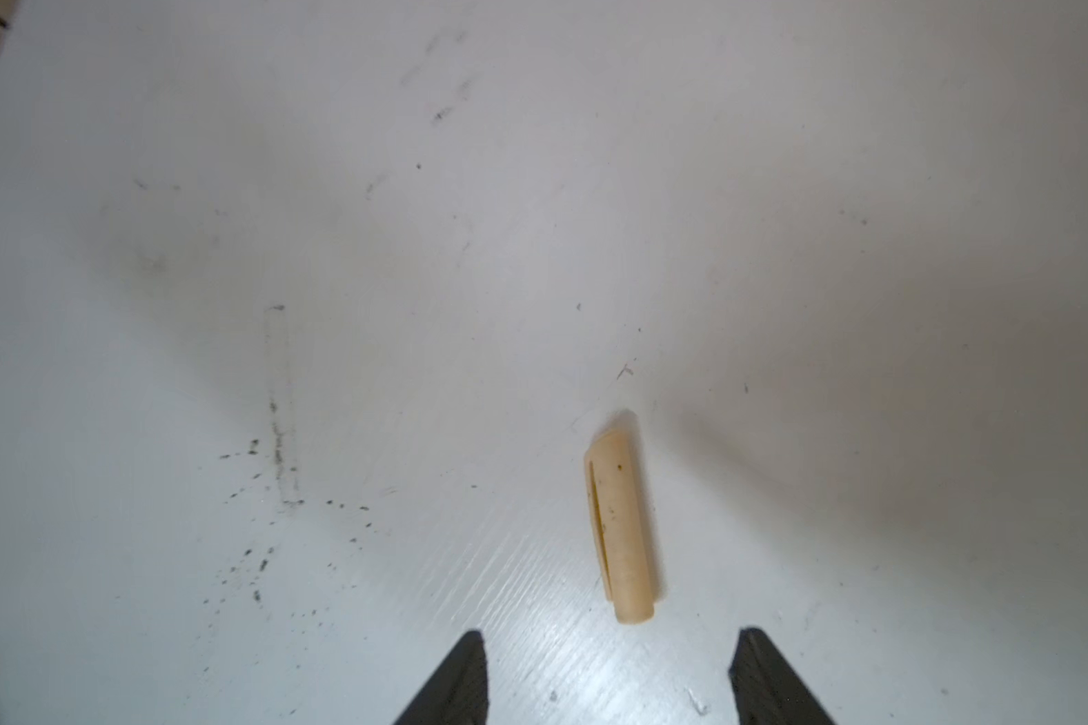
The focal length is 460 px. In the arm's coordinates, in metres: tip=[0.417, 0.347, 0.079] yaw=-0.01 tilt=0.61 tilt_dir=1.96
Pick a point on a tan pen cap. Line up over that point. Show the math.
Tan pen cap: pixel (618, 520)
Where the gripper would land: (652, 573)
Offset right in the picture ≈ -0.010 m
Offset up in the picture ≈ 0.017 m
Picture right, in the arm's axes = (cos(yaw), sin(yaw)) = (cos(-0.01), sin(-0.01)) = (1.000, -0.010)
Picture up, in the arm's axes = (-sin(yaw), cos(yaw)) = (0.010, 1.000)
Move = offset right · picture right + offset up · picture up = -0.010 · (1.000, -0.010) + 0.017 · (0.010, 1.000) = (-0.010, 0.017) m
New position = tip + move = (0.417, 0.347) + (-0.010, 0.017) = (0.407, 0.364) m
Length of the move = √((-0.010)² + 0.017²) = 0.01972 m
Already lined up (within 0.02 m)? 0.01972 < 0.02, so yes
